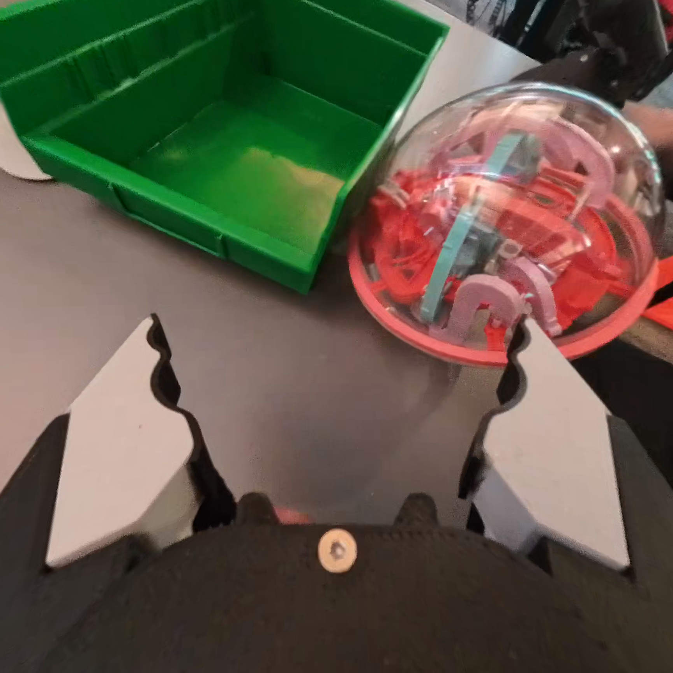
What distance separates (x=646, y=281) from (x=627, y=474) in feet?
0.464

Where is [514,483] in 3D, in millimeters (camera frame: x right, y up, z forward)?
(35, -29, 62)

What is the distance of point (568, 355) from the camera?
0.157 metres

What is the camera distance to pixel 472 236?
5.78 inches

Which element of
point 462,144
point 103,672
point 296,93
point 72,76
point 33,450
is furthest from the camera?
point 296,93

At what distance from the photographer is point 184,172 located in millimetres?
276

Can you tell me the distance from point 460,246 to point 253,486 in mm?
169

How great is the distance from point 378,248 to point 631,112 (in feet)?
1.106

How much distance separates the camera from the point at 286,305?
0.239m

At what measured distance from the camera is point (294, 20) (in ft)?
1.038

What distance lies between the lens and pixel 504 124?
6.05 inches

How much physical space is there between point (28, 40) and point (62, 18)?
1.11 inches

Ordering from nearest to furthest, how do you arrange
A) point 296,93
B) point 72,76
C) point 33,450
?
point 33,450 → point 72,76 → point 296,93

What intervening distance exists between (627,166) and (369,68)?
0.924 feet

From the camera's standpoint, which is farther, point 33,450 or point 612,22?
point 612,22

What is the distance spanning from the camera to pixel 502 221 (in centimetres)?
14.4

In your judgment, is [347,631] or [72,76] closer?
[347,631]

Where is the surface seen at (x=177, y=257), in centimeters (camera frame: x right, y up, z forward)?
(-12.1, 6.1, 23.8)

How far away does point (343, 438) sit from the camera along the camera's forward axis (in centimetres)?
20.4

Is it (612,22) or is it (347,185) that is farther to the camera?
(612,22)

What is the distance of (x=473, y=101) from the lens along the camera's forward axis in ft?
0.555

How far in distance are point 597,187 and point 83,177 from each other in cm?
29.2

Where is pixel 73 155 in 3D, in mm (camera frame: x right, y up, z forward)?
(-165, 114, 197)
